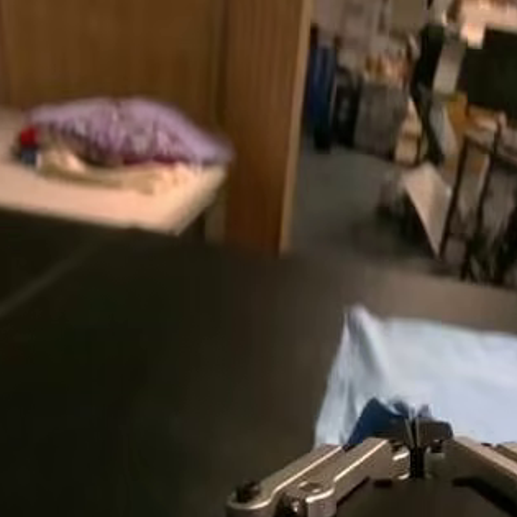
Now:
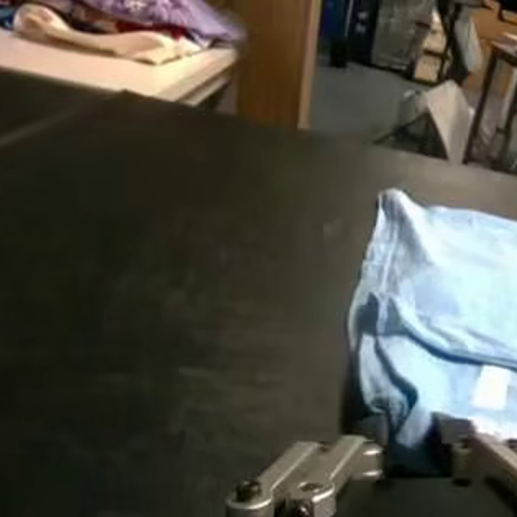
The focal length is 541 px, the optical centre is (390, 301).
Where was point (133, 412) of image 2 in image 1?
[151, 516]
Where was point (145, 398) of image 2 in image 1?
[159, 504]
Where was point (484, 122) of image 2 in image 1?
[462, 200]
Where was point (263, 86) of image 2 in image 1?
[249, 195]
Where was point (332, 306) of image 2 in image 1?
[304, 417]
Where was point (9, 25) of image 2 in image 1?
[33, 167]
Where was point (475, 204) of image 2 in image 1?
[428, 313]
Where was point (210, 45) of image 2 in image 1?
[203, 169]
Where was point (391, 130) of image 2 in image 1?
[374, 209]
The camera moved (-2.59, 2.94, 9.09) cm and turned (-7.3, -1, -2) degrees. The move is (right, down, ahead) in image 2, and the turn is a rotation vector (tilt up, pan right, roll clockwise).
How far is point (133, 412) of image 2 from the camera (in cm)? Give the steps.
In image 1: (151, 516)
Lens distortion: small
With the camera's turn undone = (151, 516) rotated by (7.3, 1, 2) degrees = (166, 431)
Disparity in x = 166 - 133 = 33 px
Pixels from centre = 166 - 390 = -224 px
Depth = (focal length × move right - pixels from centre × move ahead) / disparity = (541 × (-2.59) - (-224) × 9.09) / 33 = (-1401.19 - (-2036.16)) / 33 = 634.97 / 33 = 19.2 cm
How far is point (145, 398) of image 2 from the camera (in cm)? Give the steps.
In image 1: (159, 504)
Lens distortion: small
With the camera's turn undone = (159, 504) rotated by (7.3, 1, 2) degrees = (173, 420)
Disparity in x = 173 - 145 = 28 px
Pixels from centre = 173 - 390 = -217 px
Depth = (focal length × move right - pixels from centre × move ahead) / disparity = (541 × (-2.59) - (-217) × 9.09) / 28 = (-1401.19 - (-1972.53)) / 28 = 571.34 / 28 = 20.4 cm
